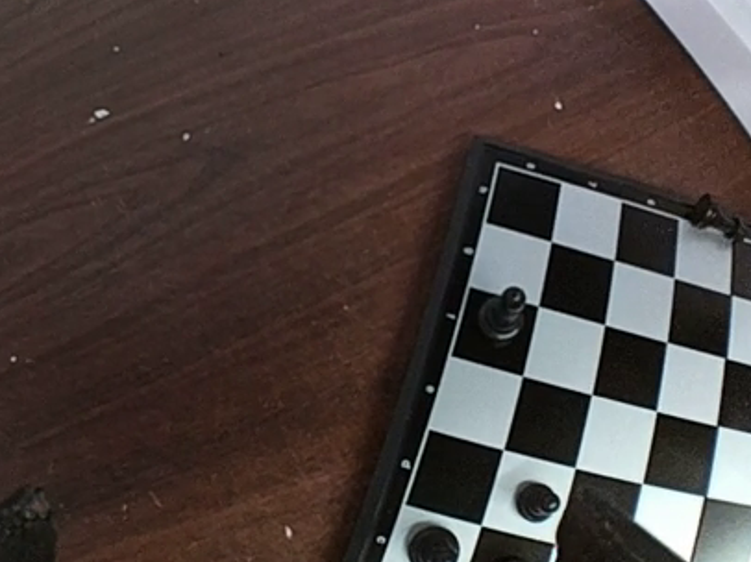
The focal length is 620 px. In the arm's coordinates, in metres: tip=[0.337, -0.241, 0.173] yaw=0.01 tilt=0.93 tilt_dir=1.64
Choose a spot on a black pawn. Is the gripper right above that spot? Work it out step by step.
Black pawn: pixel (435, 549)
Where the gripper would land: (336, 528)
Offset right in the image ≈ 0.039 m
Offset up in the image ≈ -0.009 m
Image right, in the arm's axes = (cos(yaw), sin(yaw)) = (cos(0.01), sin(0.01)) = (1.000, 0.010)
Image up, in the arm's axes = (-sin(yaw), cos(yaw)) = (-0.010, 1.000)
Move = offset right × image right + offset up × image up = 0.039 × (1.000, 0.010) + (-0.009) × (-0.010, 1.000) = (0.039, -0.009) m
New position = tip + move = (0.337, -0.241) + (0.039, -0.009) = (0.376, -0.250) m
Length of the move = √(0.039² + (-0.009)²) = 0.040 m
Lined up (within 0.02 m)? 0.040 ≥ 0.02, so no
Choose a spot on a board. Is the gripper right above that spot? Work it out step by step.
Board: pixel (685, 361)
Where the gripper would land: (336, 528)
Offset right in the image ≈ 0.156 m
Offset up in the image ≈ 0.057 m
Image right, in the arm's axes = (cos(yaw), sin(yaw)) = (cos(0.01), sin(0.01)) = (1.000, 0.010)
Image up, in the arm's axes = (-sin(yaw), cos(yaw)) = (-0.010, 1.000)
Move = offset right × image right + offset up × image up = 0.156 × (1.000, 0.010) + 0.057 × (-0.010, 1.000) = (0.155, 0.059) m
New position = tip + move = (0.337, -0.241) + (0.155, 0.059) = (0.492, -0.182) m
Length of the move = √(0.155² + 0.059²) = 0.166 m
Lined up (within 0.02 m)? 0.166 ≥ 0.02, so no
